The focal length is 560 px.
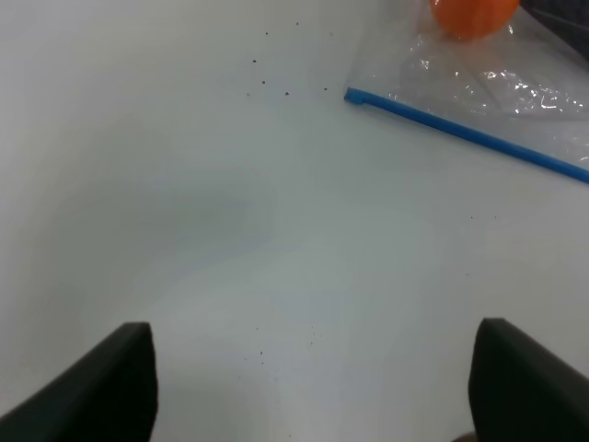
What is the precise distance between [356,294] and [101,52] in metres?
0.216

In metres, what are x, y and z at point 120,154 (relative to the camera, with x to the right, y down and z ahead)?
(-0.104, -0.038, 0.337)

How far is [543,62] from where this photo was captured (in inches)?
15.95

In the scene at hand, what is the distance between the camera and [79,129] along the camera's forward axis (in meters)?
0.336

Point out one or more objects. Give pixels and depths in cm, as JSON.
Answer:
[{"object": "zip strip", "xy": [465, 133], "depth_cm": 38.0}, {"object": "orange", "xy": [474, 15], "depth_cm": 37.2}]

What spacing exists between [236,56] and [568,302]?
0.871 ft

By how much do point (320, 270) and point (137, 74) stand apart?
16.6 centimetres

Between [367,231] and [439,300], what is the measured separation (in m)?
0.062

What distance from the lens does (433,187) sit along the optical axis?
36.8 centimetres

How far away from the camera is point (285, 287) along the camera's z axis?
0.336 meters

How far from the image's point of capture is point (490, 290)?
1.174ft

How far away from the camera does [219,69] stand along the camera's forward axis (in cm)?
35.9

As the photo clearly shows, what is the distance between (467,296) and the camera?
35.4 centimetres

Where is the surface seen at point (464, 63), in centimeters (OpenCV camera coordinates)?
(11.9, -10.8, 39.2)

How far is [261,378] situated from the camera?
0.321 meters
